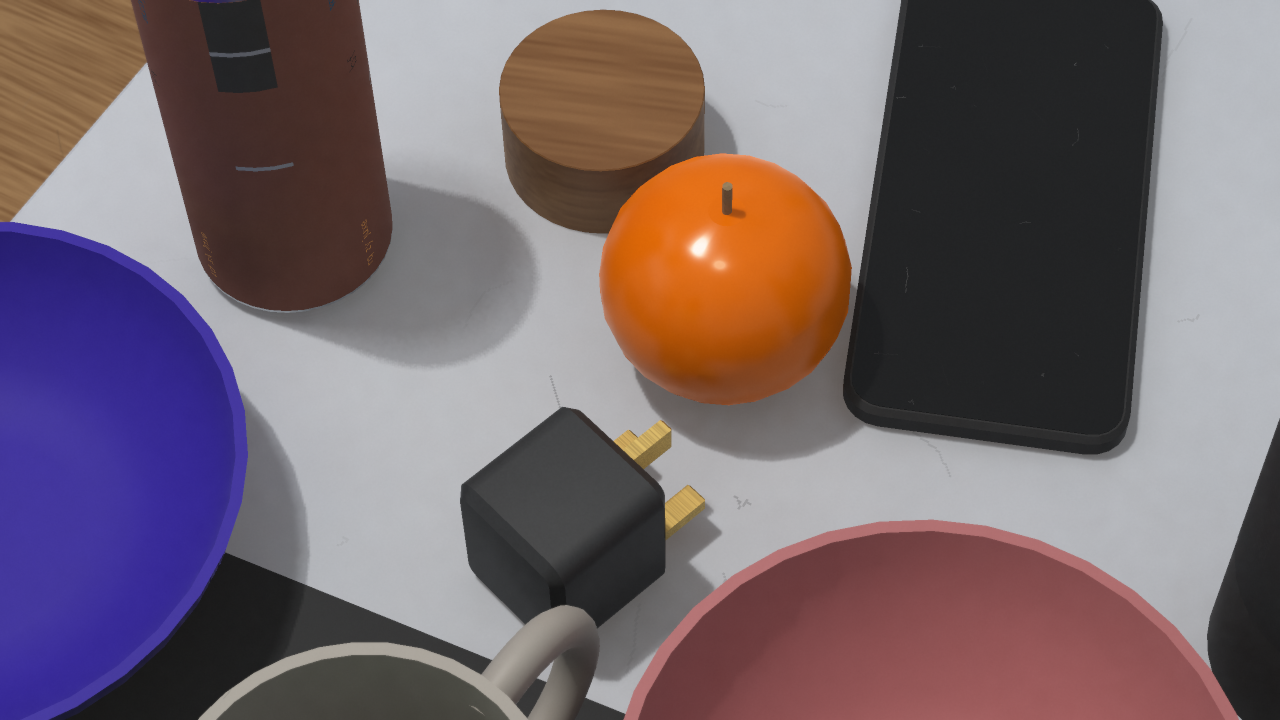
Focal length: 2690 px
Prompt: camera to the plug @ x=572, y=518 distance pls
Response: 24.9 inches

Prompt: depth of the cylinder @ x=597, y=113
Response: 28.1 inches

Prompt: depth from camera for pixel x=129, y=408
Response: 27.0 inches

